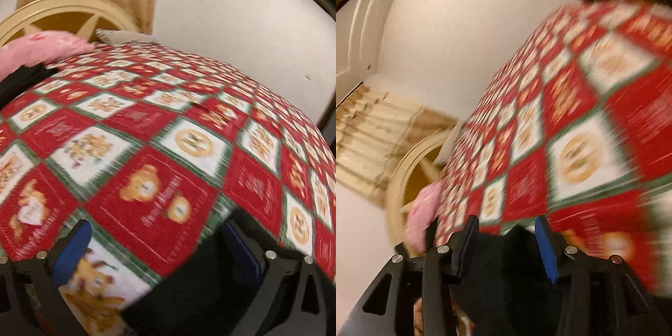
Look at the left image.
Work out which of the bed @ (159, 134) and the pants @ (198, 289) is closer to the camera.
the pants
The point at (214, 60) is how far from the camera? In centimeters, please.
about 106.1 cm
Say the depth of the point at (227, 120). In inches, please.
about 10.8 in
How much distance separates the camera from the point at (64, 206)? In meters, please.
about 0.111 m
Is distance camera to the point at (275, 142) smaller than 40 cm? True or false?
true
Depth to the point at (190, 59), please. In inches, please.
about 30.1 in
